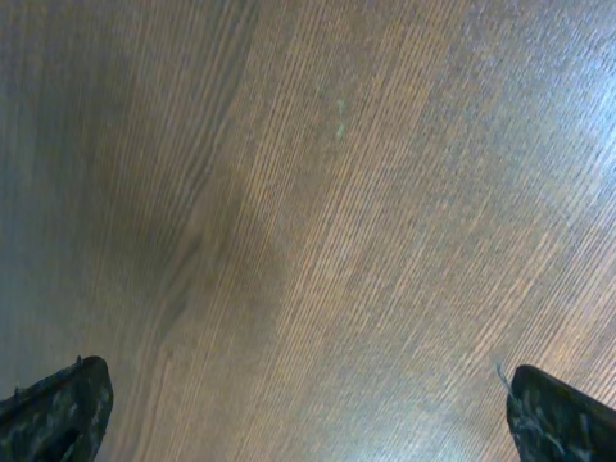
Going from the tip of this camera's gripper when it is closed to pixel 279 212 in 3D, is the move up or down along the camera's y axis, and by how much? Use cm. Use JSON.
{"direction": "up", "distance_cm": 4.6}

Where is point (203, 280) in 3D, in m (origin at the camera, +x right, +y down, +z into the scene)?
(-0.070, 0.033, 0.282)

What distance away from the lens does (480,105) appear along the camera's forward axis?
21.0 centimetres

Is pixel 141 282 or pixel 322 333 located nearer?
pixel 322 333

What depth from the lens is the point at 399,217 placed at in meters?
0.237

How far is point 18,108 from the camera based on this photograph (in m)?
0.283

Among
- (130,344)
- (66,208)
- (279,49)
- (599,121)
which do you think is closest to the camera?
(599,121)

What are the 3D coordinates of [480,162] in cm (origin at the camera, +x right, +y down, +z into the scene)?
(9.1, -3.6, 21.7)

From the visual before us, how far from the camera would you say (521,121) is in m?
0.207

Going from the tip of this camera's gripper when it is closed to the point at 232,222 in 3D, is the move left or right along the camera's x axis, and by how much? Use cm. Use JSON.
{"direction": "left", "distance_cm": 4.8}

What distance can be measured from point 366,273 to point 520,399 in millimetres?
162

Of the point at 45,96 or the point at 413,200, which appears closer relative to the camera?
the point at 413,200

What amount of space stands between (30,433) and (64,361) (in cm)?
31.9

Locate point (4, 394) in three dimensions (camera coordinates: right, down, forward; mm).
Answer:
(-271, 147, 373)

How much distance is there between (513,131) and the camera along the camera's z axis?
209 mm

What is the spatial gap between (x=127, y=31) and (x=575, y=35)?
0.790 ft

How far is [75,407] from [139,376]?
0.268 meters

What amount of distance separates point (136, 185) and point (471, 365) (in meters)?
0.241

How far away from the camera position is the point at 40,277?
0.321 m

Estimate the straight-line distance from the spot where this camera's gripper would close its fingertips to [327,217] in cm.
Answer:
15.9

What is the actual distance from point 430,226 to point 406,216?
0.048ft

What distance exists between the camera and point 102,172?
0.280 meters

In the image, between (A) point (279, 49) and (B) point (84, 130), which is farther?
(B) point (84, 130)

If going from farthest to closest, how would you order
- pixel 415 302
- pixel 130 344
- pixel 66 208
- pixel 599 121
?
pixel 130 344, pixel 66 208, pixel 415 302, pixel 599 121

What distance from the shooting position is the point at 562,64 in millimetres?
196

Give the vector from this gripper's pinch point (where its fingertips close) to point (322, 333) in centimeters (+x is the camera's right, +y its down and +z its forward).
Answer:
(0.9, 3.2, 17.6)

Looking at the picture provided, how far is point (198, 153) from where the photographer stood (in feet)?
0.845
